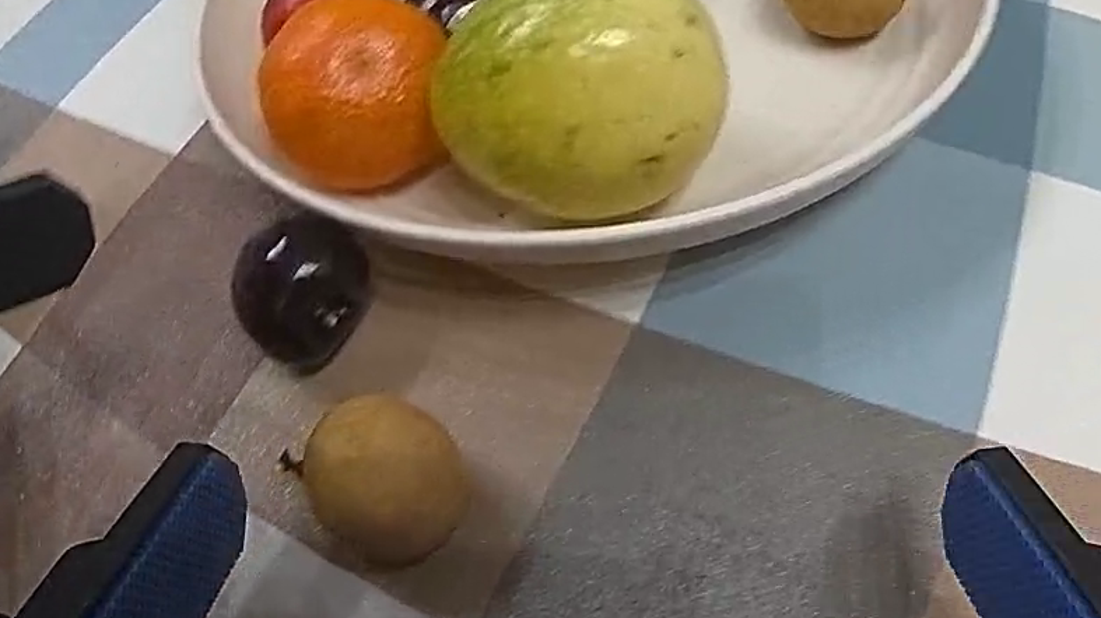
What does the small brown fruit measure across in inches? about 1.2 inches
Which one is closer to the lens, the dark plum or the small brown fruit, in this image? the small brown fruit
